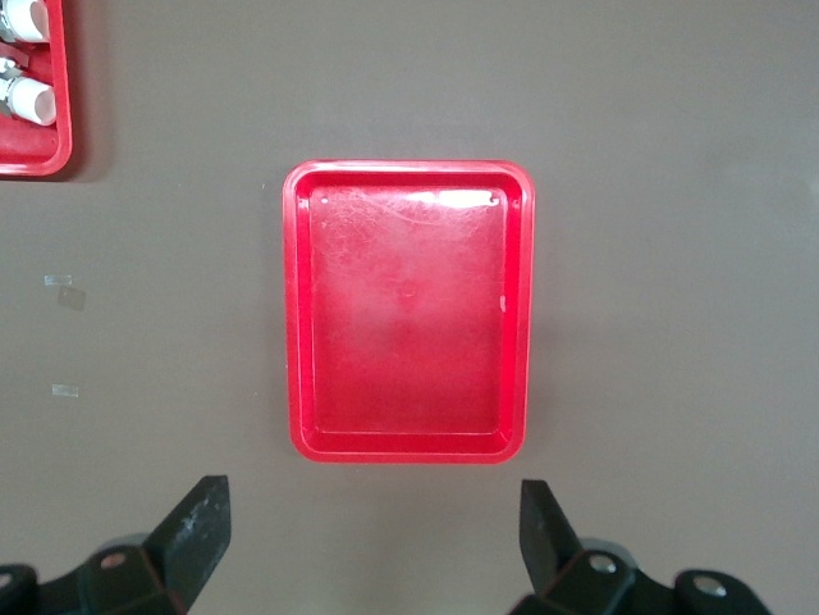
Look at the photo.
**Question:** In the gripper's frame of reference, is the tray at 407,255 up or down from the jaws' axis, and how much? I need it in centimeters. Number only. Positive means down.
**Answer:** -7.4

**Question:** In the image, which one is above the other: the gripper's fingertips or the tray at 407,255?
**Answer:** the tray at 407,255

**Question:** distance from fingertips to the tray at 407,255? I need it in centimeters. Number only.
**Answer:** 41.1

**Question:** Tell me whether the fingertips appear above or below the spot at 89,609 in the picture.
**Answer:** above

